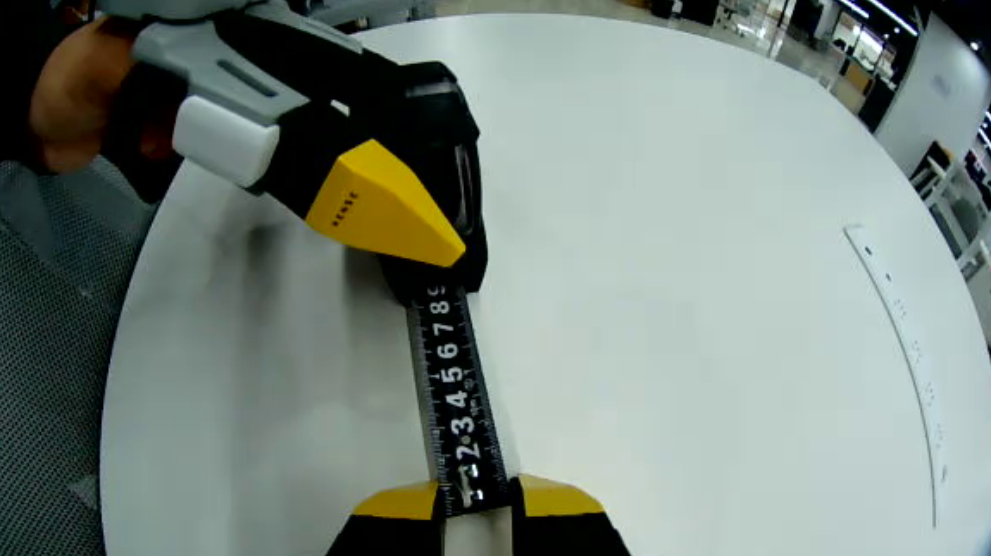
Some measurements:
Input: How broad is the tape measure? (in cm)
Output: 2.4 cm
